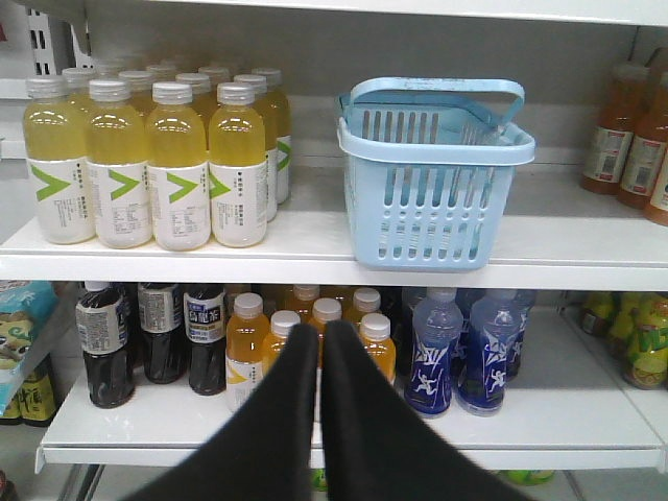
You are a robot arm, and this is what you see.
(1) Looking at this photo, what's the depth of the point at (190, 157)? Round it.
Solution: 22 in
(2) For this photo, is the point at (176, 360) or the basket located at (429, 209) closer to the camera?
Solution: the basket located at (429, 209)
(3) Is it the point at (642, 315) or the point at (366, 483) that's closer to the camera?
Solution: the point at (366, 483)
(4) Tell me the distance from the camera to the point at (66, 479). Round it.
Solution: 37 in
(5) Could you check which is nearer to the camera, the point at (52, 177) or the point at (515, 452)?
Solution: the point at (52, 177)
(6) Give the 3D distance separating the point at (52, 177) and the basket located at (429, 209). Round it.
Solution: 16 in
